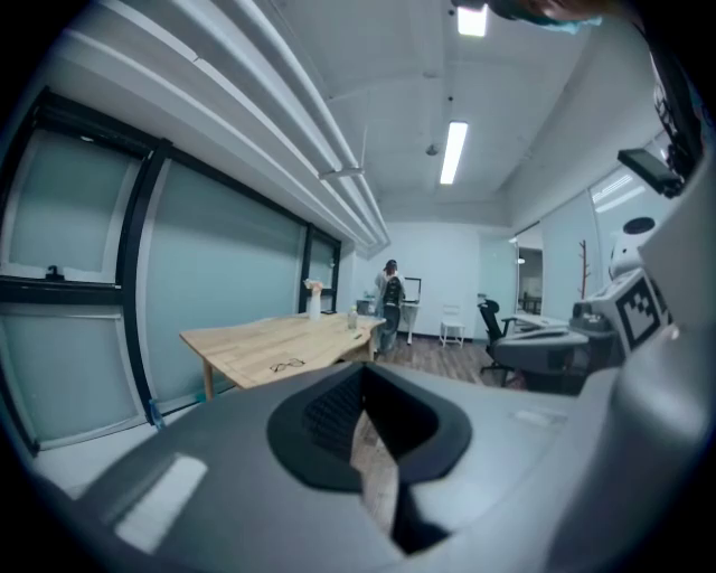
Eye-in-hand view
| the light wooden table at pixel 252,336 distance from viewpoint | 0.786 m. |
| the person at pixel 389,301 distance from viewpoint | 2.488 m. |
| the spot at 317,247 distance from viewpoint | 2.407 m. |
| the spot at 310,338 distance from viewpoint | 0.892 m. |
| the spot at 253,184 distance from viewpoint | 1.110 m. |
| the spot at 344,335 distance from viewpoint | 1.015 m. |
